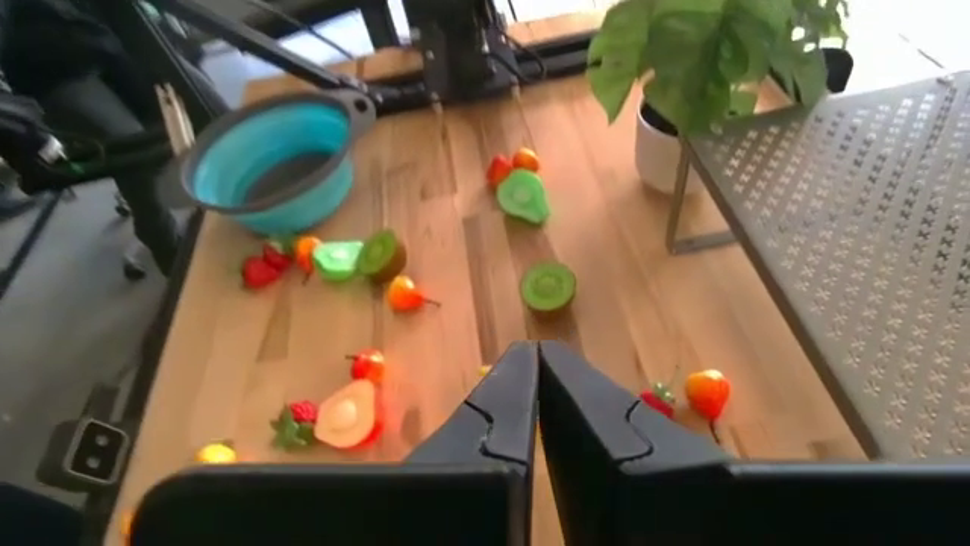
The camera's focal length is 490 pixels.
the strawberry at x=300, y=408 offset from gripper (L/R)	0.169 m left
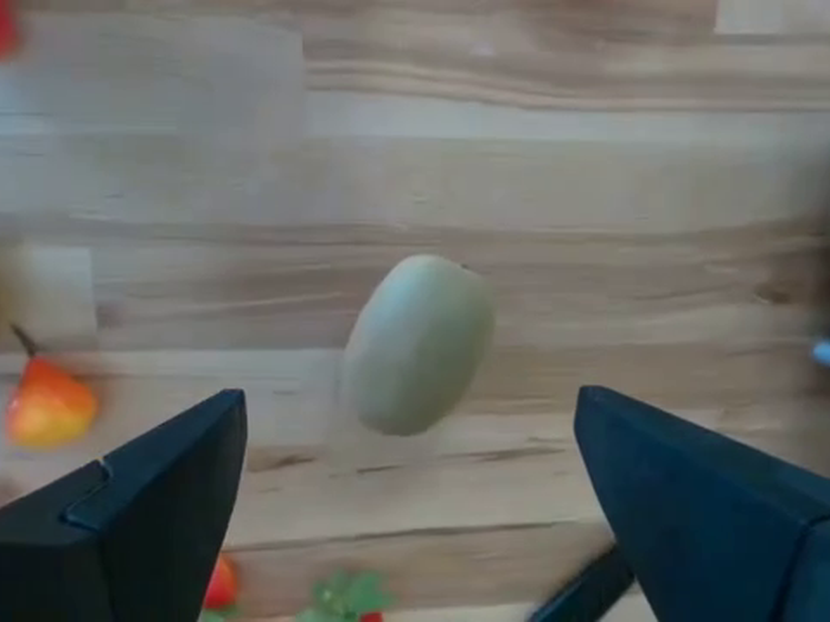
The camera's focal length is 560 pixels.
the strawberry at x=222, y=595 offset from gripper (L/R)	0.077 m left
